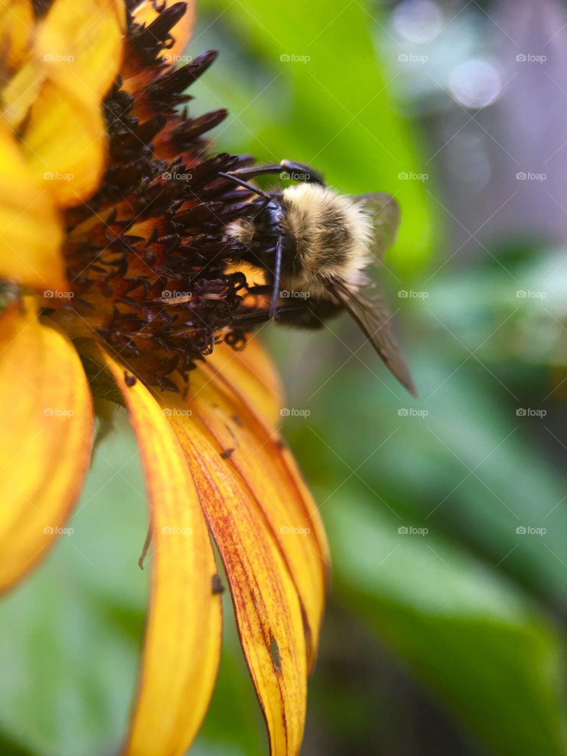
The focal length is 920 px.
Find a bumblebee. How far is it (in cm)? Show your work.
Position in the image: (316, 256)
Opposite edges: (246, 167), (414, 394)
Apparent size = √((414 - 246)² + (394 - 167)²) = 282 px
True size ≈ 1.8 cm
Depth = focal length × true size / apparent size = 920 × 1.8 / 282 = 5.9 cm
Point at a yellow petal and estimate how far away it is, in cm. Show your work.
Position in the image: (264, 472)
Opposite edges: (217, 358), (312, 662)
Apparent size = √((312 - 217)² + (662 - 358)²) = 318 px
True size ≈ 2.1 cm
Depth = focal length × true size / apparent size = 920 × 2.1 / 318 = 6.1 cm
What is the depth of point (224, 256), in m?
0.06
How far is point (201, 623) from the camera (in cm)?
4.6
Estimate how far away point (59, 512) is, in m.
0.04
